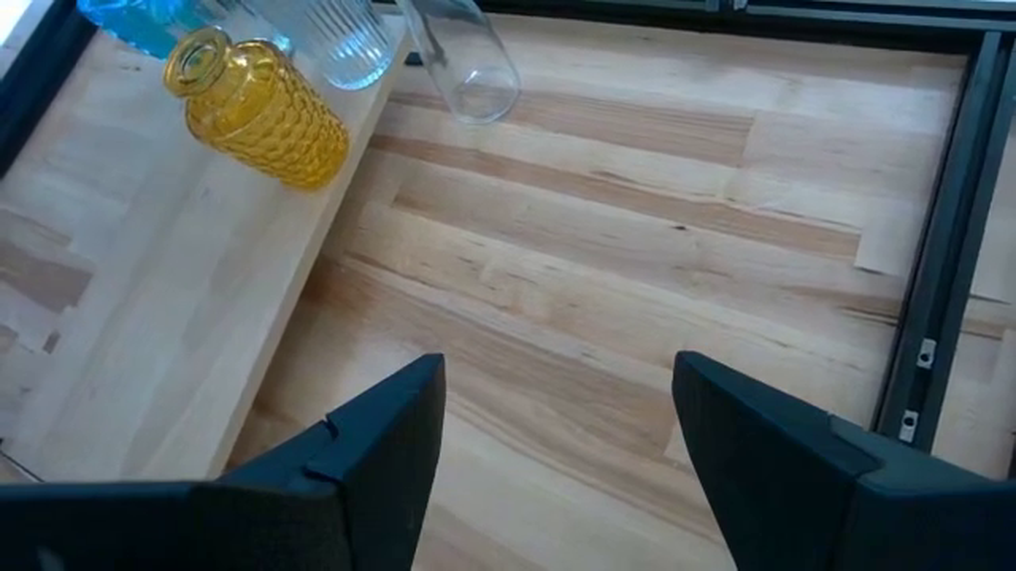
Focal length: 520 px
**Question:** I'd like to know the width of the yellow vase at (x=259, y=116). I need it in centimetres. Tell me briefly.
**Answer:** The yellow vase at (x=259, y=116) has a width of 6.6 centimetres.

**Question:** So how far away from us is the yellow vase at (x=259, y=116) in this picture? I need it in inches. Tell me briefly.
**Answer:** Relative to the camera, the yellow vase at (x=259, y=116) sits at a depth of 11.6 inches.

